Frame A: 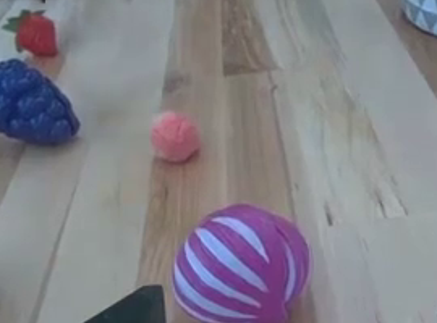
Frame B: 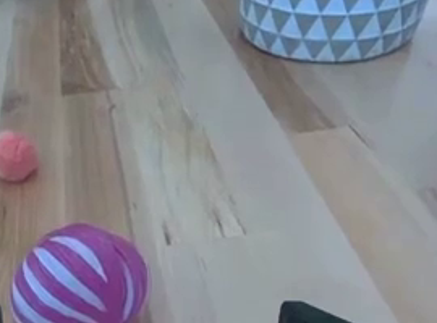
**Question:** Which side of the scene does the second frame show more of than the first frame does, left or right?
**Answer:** Right

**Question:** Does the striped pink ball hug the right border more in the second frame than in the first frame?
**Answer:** No

